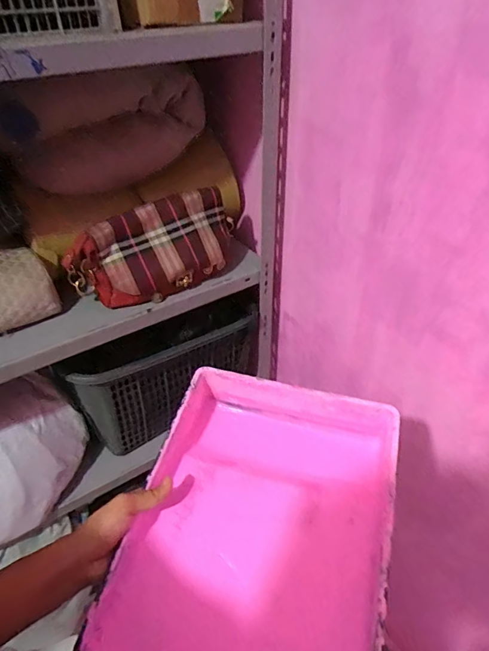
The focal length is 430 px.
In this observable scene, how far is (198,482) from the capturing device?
55.6 centimetres

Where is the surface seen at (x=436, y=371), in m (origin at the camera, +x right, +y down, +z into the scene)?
(0.343, 0.082, 0.768)

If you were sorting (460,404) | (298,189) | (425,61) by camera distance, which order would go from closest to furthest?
(425,61), (460,404), (298,189)

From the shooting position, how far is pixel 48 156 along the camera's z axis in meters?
0.905

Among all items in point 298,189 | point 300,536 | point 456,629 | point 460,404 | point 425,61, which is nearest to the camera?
point 300,536

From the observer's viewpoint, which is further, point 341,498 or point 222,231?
point 222,231

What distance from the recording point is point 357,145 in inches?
28.28

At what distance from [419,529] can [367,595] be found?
26.24 inches

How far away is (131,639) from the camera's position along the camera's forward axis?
1.439 ft

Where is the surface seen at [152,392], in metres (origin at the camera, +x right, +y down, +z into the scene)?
(-0.226, 0.163, 1.047)

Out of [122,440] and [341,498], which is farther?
[122,440]

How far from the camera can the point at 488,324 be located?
24.96 inches

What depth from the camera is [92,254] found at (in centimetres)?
82.1

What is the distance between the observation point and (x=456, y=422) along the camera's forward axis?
0.784 meters

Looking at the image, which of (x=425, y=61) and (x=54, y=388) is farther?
(x=54, y=388)

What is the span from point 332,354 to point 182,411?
52.4cm

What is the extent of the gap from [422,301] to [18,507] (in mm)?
935

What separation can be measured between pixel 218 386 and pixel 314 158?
0.481 metres

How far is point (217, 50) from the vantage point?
27.84 inches

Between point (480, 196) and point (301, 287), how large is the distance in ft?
1.566

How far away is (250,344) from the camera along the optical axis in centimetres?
110.6

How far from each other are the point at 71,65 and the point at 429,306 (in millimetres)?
645

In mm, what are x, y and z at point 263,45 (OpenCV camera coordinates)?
(32, -464, 711)
